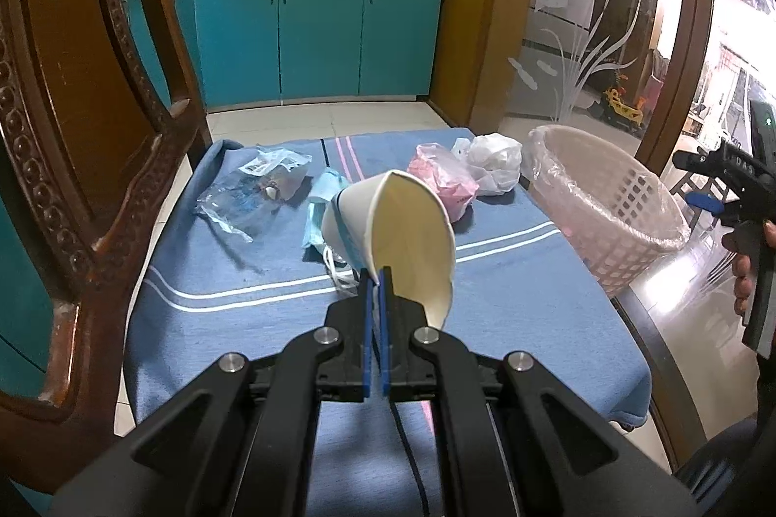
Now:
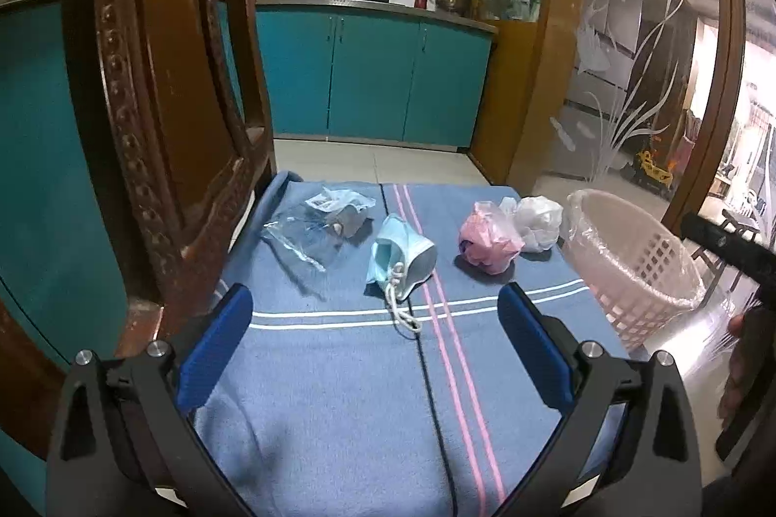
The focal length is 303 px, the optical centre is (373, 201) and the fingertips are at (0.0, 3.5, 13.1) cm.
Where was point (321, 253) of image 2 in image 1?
[258, 222]
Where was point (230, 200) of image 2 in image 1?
[149, 181]
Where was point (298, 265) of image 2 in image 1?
[232, 238]
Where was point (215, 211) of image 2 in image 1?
[130, 195]
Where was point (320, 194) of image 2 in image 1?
[256, 158]
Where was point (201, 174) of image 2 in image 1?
[113, 159]
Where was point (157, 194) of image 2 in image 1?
[56, 189]
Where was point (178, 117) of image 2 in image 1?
[78, 105]
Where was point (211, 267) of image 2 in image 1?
[133, 256]
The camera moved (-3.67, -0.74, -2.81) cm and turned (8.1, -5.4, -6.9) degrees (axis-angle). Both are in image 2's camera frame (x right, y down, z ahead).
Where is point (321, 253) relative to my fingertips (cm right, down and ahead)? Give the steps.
Same point in image 1: (258, 222)
Lens distortion: too large to triangulate
Depth by eye ≈ 32.0 cm
Right of the camera ≈ -5.5 cm
Down from the camera ≈ 5.7 cm
Offset = (right, down, depth) − fingertips = (-5.5, 5.7, 32.0) − (0.0, 3.5, 13.1) = (-5.5, 2.2, 18.9) cm
Between the fingers? no
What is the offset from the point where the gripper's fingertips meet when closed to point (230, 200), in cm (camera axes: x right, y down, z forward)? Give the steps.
Same point in image 1: (149, 181)
Lens distortion: too large to triangulate
Depth by eye ≈ 23.5 cm
Right of the camera ≈ -12.0 cm
Down from the camera ≈ 0.0 cm
Offset = (right, down, depth) − fingertips = (-12.0, 0.0, 23.5) − (0.0, 3.5, 13.1) = (-12.0, -3.5, 10.4) cm
Between the fingers? no
